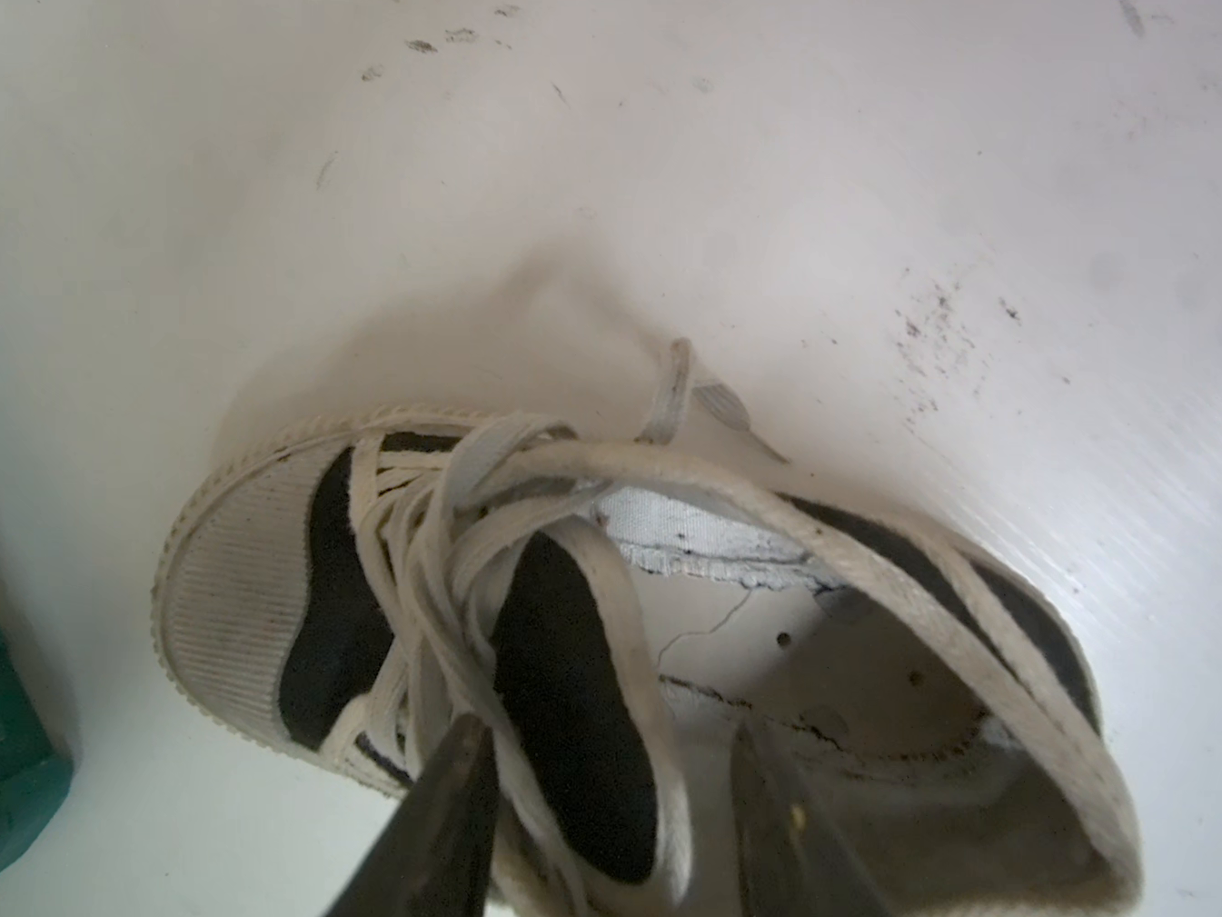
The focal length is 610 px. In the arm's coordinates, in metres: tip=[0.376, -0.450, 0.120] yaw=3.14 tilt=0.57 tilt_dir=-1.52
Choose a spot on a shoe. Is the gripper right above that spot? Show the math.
Shoe: pixel (424, 565)
Going straight down, the gripper lands at: (622, 610)
Gap right in the image ≈ -0.033 m
Gap up in the image ≈ 0.024 m
Image right, in the arm's axes = (cos(yaw), sin(yaw)) = (cos(3.14), sin(3.14)) = (-1.000, 0.002)
Image up, in the arm's axes = (-sin(yaw), cos(yaw)) = (-0.002, -1.000)
Move = gap right × image right + gap up × image up = -0.033 × (-1.000, 0.002) + 0.024 × (-0.002, -1.000) = (0.033, -0.024) m
New position = tip + move = (0.376, -0.450) + (0.033, -0.024) = (0.409, -0.474) m
Length of the move = √(0.033² + (-0.024)²) = 0.041 m
Lined up (within 0.02 m)? 0.041 ≥ 0.02, so no
